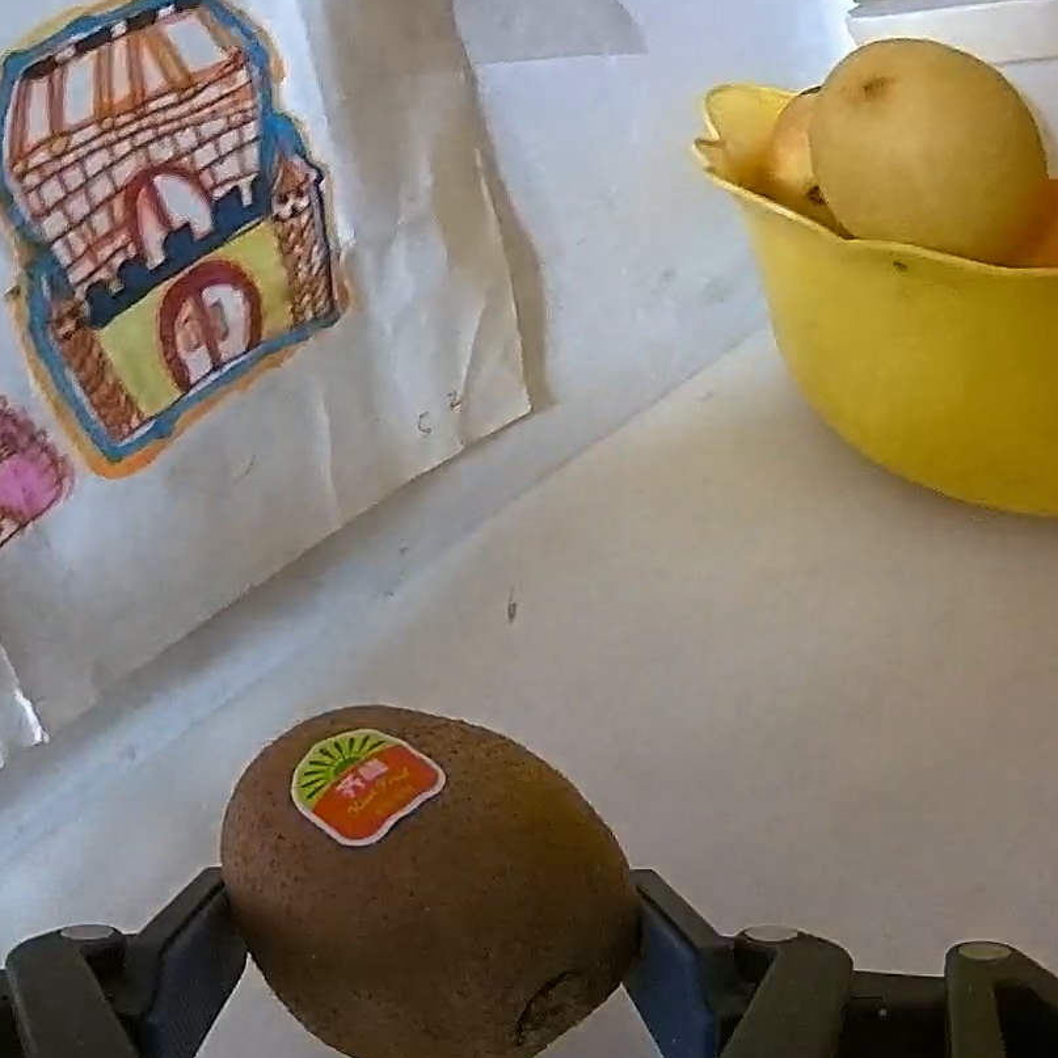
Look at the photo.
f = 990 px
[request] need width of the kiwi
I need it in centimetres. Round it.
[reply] 5 centimeters
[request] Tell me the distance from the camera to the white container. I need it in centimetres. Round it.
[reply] 16 centimeters
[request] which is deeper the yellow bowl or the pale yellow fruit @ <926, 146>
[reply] the yellow bowl
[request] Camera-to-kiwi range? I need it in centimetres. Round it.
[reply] 11 centimeters
